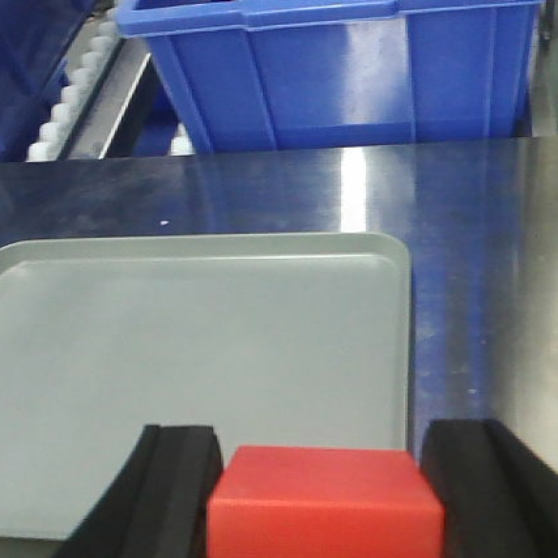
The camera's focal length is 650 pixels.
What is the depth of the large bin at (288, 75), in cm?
56.2
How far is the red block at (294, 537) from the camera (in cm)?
9.2
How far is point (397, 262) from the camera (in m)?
0.474
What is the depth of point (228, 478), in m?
0.100
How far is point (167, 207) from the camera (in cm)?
57.7
